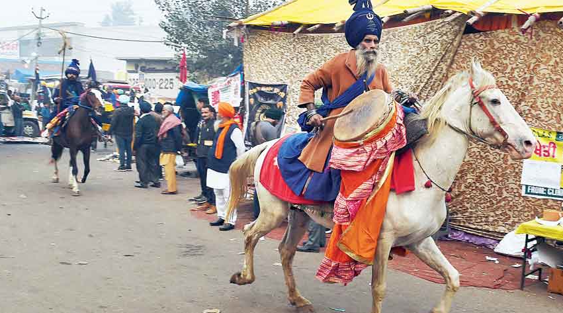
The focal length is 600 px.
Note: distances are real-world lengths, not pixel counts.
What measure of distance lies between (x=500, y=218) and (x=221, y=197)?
420 centimetres

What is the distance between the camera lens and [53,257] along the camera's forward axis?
720 cm

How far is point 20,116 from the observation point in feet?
76.3

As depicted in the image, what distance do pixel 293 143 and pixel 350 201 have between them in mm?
1070

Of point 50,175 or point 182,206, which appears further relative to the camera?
point 50,175

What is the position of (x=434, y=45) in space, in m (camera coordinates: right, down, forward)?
(2.18, -1.58, 8.62)

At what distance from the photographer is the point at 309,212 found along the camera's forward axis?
17.6ft

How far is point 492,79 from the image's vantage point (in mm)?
4545

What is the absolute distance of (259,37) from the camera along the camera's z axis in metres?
11.5

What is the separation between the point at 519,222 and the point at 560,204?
1.93ft

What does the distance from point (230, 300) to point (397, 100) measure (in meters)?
2.46

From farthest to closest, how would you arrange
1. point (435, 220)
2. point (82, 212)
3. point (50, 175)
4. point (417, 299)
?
point (50, 175), point (82, 212), point (417, 299), point (435, 220)

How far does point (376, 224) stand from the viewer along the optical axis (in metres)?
4.58

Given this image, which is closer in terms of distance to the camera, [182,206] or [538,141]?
[538,141]

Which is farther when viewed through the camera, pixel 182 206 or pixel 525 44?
pixel 182 206

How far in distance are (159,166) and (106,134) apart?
8.99 m

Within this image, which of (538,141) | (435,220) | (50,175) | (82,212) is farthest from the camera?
(50,175)

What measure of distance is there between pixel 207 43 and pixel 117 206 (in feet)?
39.3

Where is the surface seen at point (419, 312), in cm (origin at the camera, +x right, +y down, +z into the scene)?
(130, 146, 569)

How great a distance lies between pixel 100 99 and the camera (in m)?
12.1

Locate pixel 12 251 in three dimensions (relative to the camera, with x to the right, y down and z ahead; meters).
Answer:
(-3.26, 1.15, 7.34)

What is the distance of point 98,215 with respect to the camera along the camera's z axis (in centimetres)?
1004

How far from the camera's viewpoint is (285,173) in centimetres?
542
